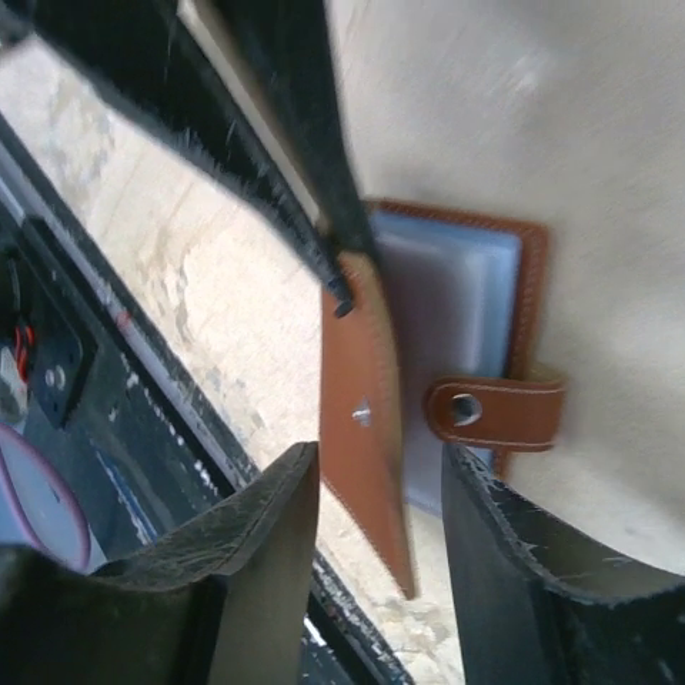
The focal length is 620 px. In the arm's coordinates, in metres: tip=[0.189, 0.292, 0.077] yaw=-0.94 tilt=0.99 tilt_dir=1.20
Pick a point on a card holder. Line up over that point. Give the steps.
Card holder: at (434, 378)
Spot straight below the gripper: (513, 427)
Gap right in the picture ~ -0.013 m
Gap up in the picture ~ 0.017 m
Picture right, in the arm's axes = (cos(yaw), sin(yaw)) = (cos(-0.94), sin(-0.94)) = (0.590, -0.808)
Picture up, in the arm's axes = (-sin(yaw), cos(yaw)) = (0.808, 0.590)
Move = gap right * picture right + gap up * picture up = -0.013 * (0.590, -0.808) + 0.017 * (0.808, 0.590) = (0.006, 0.021) m
New position = tip + move = (0.189, 0.292) + (0.006, 0.021) = (0.195, 0.313) m
Distance to move = sqrt(0.006**2 + 0.021**2) = 0.022 m
Already lined up (within 0.02 m)? 0.022 >= 0.02, so no
